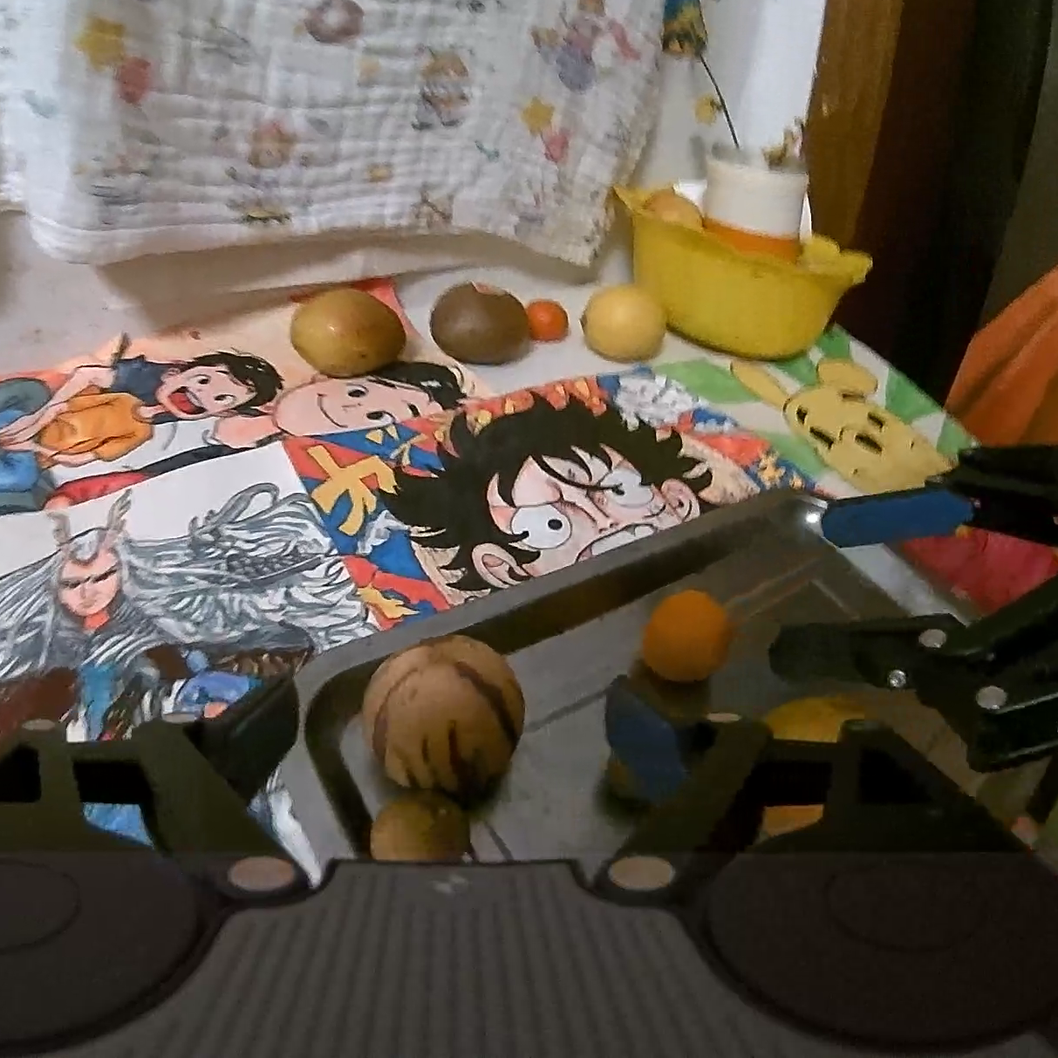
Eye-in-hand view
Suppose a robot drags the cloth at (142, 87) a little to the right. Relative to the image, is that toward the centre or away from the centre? toward the centre
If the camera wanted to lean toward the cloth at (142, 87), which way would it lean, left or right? left
